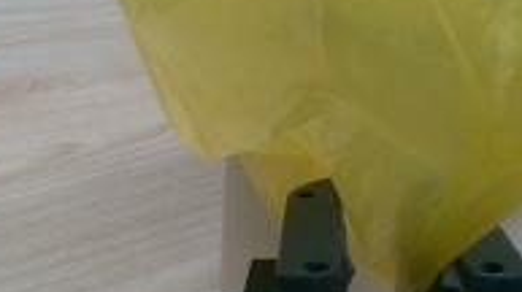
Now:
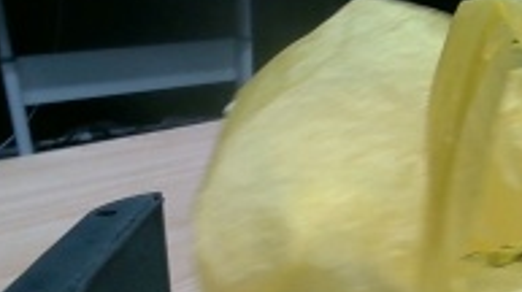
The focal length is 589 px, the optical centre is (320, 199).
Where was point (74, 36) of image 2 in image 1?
out of view
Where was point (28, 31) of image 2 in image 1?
out of view
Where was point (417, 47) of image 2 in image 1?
out of view
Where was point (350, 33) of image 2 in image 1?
out of view
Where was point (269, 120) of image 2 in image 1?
out of view
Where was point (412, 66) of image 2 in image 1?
out of view
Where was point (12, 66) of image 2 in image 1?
out of view
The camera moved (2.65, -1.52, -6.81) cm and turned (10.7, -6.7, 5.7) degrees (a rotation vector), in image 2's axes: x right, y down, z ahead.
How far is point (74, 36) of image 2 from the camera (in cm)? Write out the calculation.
Match in image 1: out of view, so can't triangulate
Depth ≈ 188.6 cm
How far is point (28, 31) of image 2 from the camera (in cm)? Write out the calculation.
Match in image 1: out of view, so can't triangulate
Depth ≈ 182.1 cm
